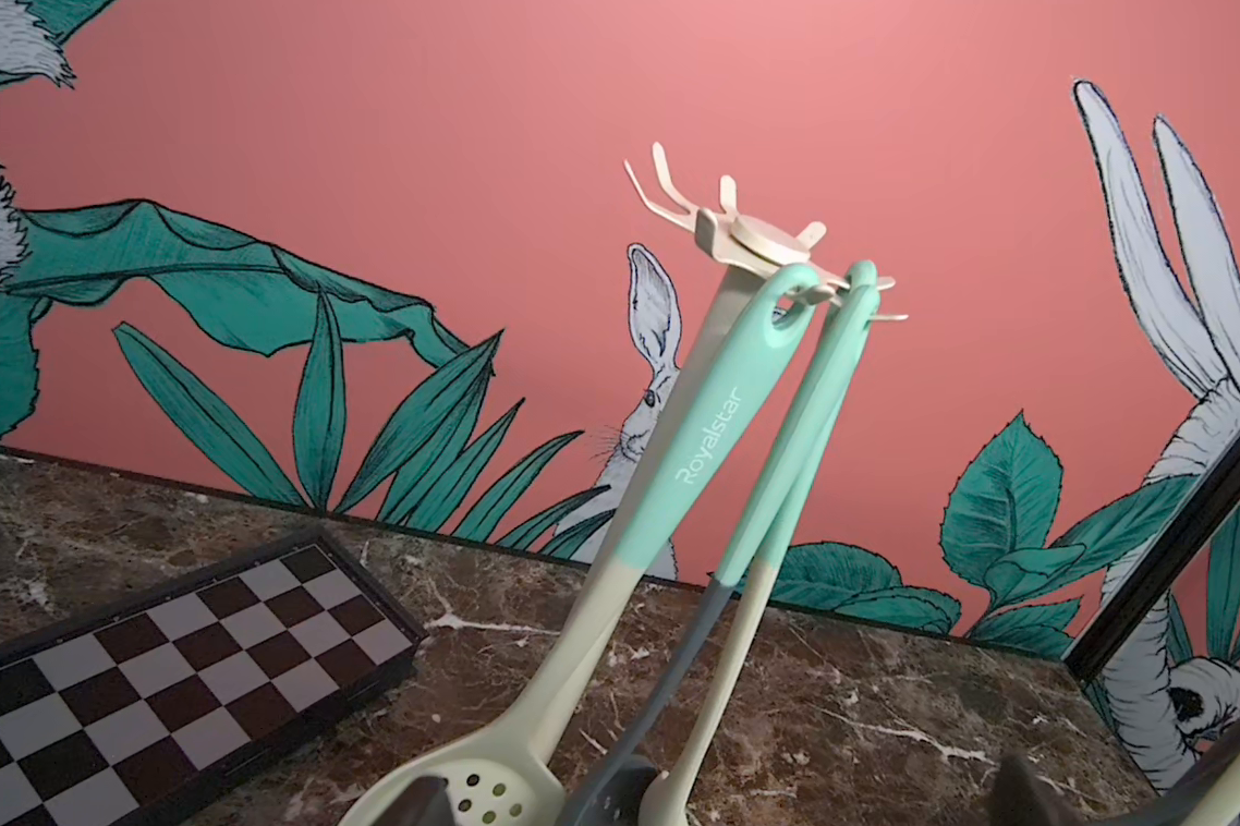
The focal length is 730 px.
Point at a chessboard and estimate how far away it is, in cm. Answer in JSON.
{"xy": [27, 761], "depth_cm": 35.5}
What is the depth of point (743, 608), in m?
0.276
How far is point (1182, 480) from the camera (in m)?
0.882
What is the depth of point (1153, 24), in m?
0.629
